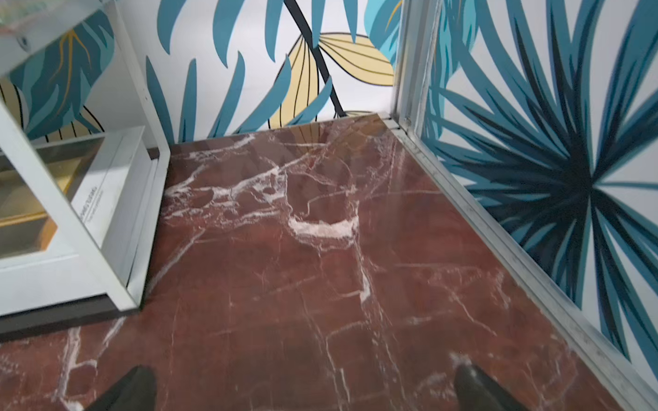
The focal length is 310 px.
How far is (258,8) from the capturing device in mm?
377

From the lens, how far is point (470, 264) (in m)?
0.26

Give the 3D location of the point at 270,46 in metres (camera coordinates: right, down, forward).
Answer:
(-0.077, -0.194, 0.405)

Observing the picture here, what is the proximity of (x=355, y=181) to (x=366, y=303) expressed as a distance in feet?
0.46

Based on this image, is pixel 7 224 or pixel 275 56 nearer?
pixel 7 224

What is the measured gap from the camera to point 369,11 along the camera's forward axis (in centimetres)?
41.6

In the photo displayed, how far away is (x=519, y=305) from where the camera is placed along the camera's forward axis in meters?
0.24

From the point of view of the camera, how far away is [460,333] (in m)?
0.22

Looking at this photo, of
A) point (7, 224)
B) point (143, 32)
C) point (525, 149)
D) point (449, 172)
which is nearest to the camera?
point (7, 224)

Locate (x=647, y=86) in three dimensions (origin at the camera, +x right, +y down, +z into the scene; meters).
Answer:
(0.201, -0.071, 0.217)

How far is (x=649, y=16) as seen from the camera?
0.684 feet

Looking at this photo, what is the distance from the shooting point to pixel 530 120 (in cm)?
30.5

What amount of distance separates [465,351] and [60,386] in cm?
26.1

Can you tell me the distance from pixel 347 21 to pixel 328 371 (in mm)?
388

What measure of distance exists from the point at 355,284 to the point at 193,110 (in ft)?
1.07

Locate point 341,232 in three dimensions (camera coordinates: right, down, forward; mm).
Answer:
(10, 22, 289)

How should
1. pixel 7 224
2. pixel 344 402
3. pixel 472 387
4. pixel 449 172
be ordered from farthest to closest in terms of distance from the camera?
pixel 449 172, pixel 7 224, pixel 344 402, pixel 472 387

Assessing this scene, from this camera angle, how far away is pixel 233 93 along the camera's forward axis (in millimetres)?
424

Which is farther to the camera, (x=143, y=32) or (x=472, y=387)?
(x=143, y=32)

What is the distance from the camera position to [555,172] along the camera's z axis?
29.0cm

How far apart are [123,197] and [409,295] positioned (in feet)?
0.78

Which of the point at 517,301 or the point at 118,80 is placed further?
the point at 118,80

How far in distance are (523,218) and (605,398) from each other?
0.17 meters
